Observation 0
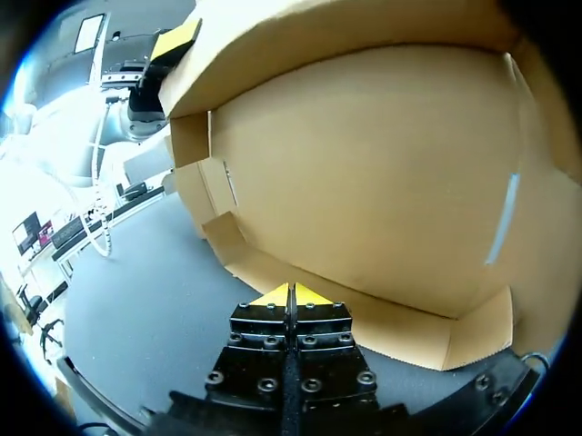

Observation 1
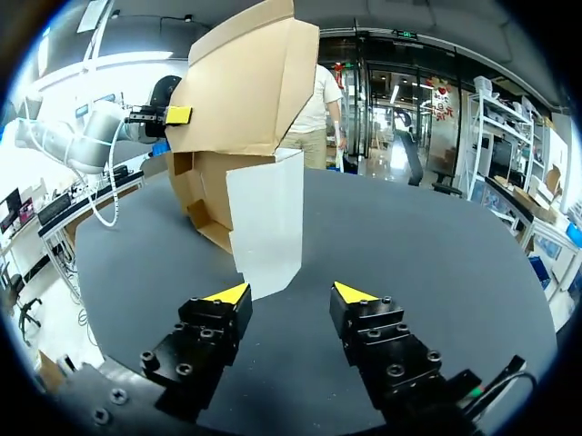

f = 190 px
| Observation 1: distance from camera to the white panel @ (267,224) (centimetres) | 15.2 |
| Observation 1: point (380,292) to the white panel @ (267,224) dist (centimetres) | 14.1 |
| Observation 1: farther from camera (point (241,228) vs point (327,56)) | point (327,56) |
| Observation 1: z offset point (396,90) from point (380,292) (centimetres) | 211.7 |
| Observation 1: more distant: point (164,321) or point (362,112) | point (362,112) |
